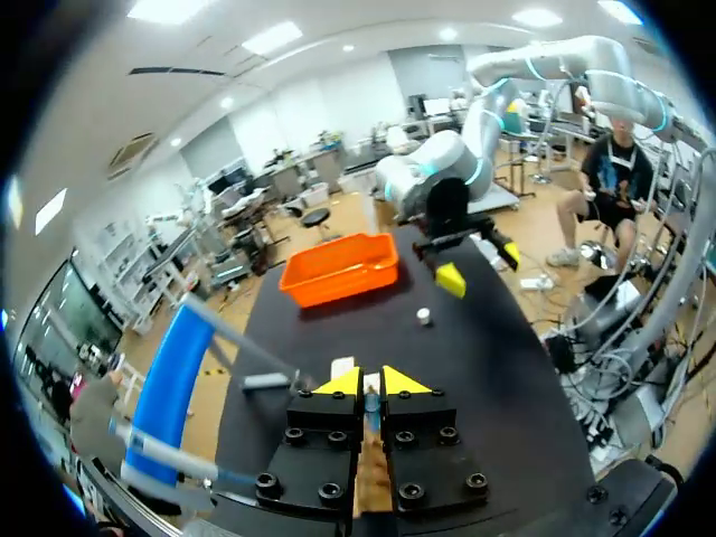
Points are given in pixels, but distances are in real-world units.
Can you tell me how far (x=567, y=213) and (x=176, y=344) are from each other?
1.85 metres

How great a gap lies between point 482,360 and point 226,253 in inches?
110.65

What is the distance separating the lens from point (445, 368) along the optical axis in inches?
15.07

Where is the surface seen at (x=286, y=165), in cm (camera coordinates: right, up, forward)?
(-147.0, 204.0, 367.0)

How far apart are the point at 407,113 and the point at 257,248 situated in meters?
4.09

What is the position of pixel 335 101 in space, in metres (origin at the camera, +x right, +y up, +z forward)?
(-0.714, 3.645, 3.791)

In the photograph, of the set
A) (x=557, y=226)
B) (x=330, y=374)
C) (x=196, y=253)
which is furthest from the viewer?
(x=196, y=253)

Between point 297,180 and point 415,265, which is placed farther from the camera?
point 297,180

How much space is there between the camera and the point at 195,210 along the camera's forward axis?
230.0cm

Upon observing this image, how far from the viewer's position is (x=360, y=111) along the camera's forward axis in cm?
398.9

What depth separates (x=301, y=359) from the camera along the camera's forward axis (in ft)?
1.60

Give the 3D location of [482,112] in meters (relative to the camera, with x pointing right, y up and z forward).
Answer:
(0.275, 0.411, 0.425)

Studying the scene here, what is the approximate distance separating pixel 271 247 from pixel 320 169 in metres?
1.56

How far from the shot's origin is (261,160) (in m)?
4.49

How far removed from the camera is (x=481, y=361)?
1.209ft

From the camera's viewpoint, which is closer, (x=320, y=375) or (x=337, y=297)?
(x=320, y=375)

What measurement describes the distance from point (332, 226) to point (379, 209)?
0.72m

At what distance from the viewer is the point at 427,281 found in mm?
557

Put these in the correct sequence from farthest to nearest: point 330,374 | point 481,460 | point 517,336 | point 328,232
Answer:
point 328,232 > point 330,374 > point 517,336 > point 481,460

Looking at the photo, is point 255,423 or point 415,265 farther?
point 415,265

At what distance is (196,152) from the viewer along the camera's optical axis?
4.02m

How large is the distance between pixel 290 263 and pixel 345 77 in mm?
4954

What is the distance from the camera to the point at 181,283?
7.673ft
